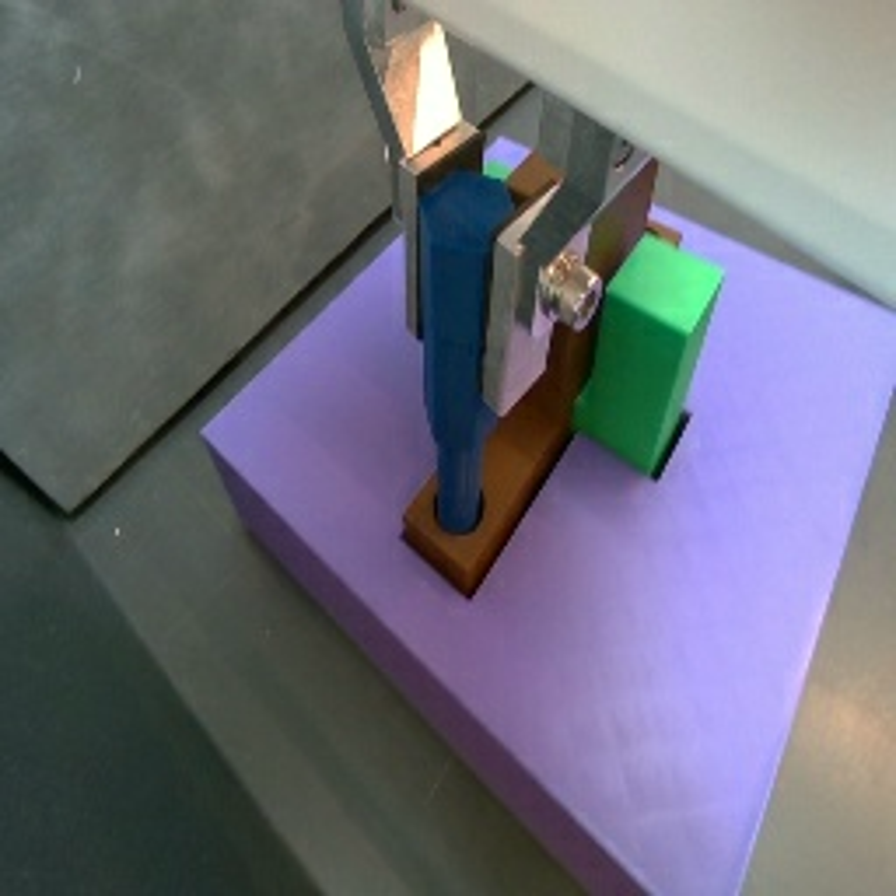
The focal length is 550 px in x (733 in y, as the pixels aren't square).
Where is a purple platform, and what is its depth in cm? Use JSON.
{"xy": [628, 677], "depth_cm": 17.7}
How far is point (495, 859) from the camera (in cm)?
20.1
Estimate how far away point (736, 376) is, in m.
0.236
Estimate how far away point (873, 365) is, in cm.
23.3
